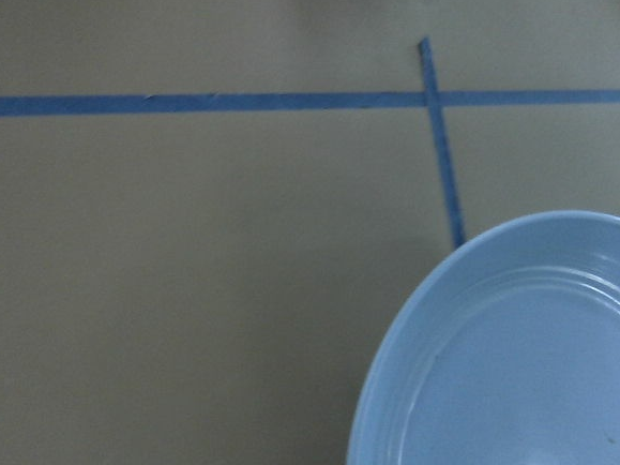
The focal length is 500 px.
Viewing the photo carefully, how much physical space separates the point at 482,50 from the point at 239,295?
219mm

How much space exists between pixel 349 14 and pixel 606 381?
233 mm

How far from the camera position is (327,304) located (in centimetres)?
25.2

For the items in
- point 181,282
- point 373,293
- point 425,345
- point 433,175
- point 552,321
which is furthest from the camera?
point 433,175

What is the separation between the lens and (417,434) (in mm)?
188

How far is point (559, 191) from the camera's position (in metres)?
0.314

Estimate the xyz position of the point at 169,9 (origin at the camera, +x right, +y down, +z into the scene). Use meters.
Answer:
(-0.073, -0.116, 0.260)

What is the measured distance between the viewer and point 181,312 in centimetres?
23.1

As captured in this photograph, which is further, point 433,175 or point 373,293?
point 433,175

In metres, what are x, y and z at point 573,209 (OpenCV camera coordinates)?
(0.166, -0.014, 0.313)

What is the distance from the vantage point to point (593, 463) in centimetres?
20.6

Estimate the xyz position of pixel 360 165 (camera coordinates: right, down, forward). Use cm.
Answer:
(2.8, -3.7, 27.5)

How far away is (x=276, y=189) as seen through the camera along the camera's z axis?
0.257m

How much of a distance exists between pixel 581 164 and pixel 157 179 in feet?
0.864

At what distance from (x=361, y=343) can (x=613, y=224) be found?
125 mm

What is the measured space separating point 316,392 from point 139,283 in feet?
0.321

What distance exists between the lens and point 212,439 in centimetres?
22.3

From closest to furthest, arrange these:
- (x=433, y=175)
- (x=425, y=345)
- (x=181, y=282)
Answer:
(x=425, y=345) → (x=181, y=282) → (x=433, y=175)

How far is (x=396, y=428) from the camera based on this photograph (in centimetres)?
18.4

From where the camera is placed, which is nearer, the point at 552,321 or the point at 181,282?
the point at 552,321

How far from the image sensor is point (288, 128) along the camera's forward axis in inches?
10.49

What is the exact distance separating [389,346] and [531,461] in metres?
0.086

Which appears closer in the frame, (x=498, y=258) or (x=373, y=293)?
(x=498, y=258)
